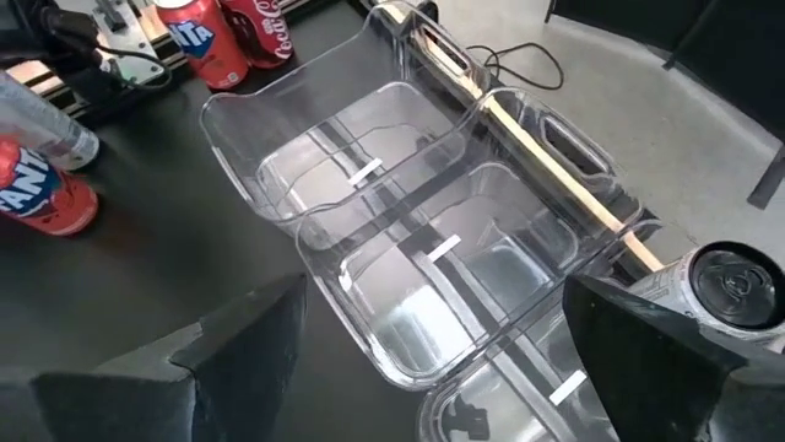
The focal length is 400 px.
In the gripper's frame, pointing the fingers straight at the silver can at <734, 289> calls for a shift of 18.9 cm right and 6.3 cm down.
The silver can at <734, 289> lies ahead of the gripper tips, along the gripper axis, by 11.1 cm.
